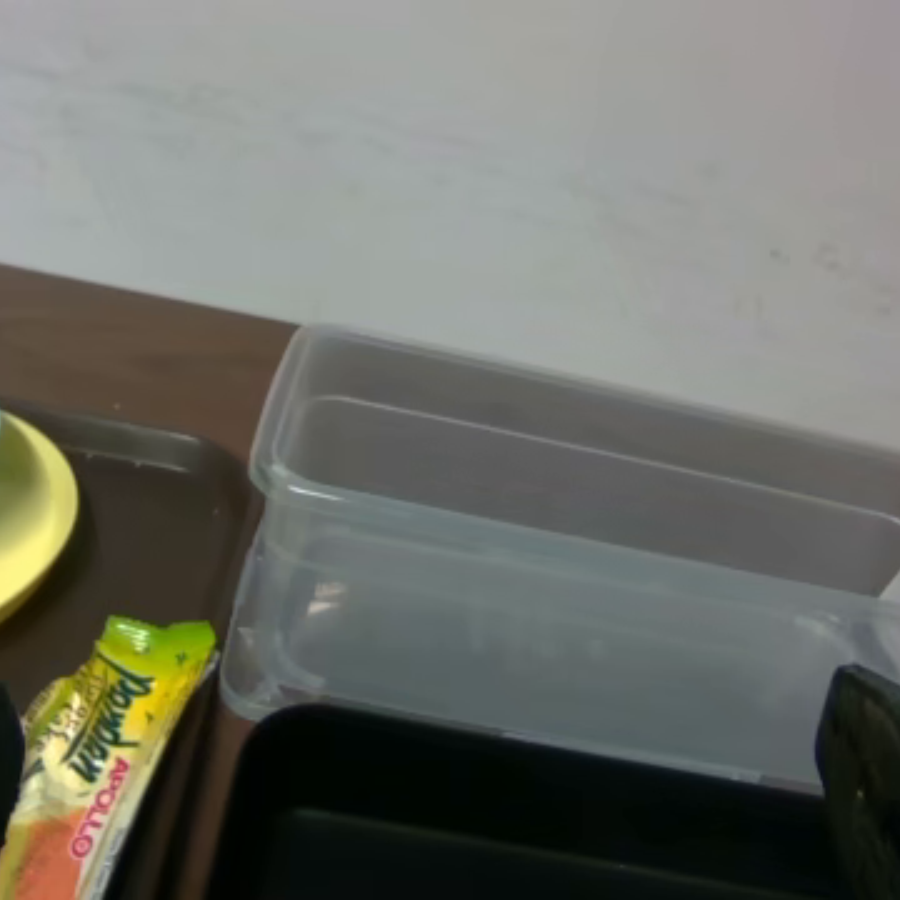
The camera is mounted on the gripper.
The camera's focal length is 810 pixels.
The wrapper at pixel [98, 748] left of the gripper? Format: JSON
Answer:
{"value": true}
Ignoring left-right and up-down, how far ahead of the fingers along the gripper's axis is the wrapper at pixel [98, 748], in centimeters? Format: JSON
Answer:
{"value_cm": 11.1}
